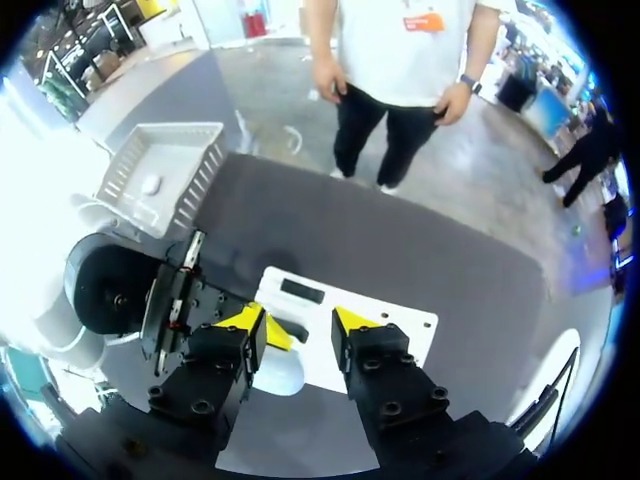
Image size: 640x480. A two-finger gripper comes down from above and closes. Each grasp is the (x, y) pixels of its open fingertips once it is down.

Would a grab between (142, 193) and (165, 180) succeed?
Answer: Yes

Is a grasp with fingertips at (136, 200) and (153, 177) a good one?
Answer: No

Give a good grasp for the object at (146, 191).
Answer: [[144, 199], [161, 173]]

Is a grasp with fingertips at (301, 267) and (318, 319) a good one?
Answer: Yes

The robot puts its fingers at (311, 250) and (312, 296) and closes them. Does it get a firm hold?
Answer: No

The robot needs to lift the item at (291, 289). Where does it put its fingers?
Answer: [[298, 304], [307, 279]]

